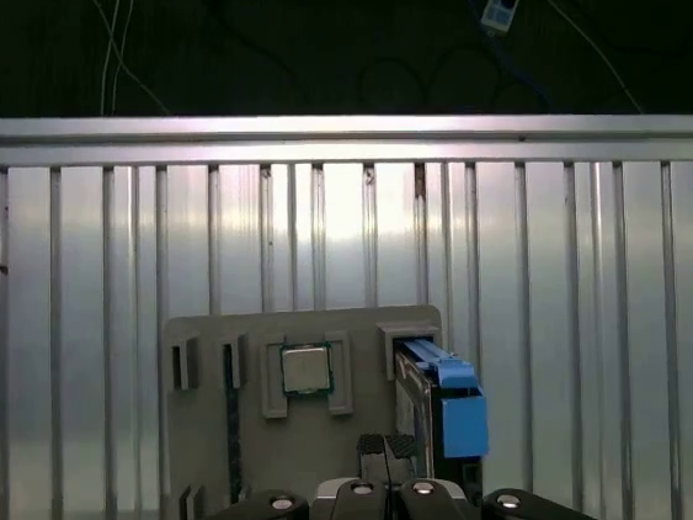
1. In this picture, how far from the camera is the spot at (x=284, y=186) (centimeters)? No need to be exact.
38 cm.
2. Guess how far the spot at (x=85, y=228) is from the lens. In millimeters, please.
374 mm.
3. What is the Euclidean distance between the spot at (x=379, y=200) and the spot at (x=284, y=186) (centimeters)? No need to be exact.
7 cm.
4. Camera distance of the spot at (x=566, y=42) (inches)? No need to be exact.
49 in.
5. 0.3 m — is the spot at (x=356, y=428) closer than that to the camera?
No.
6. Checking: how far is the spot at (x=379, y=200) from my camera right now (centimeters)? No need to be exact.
38 cm.
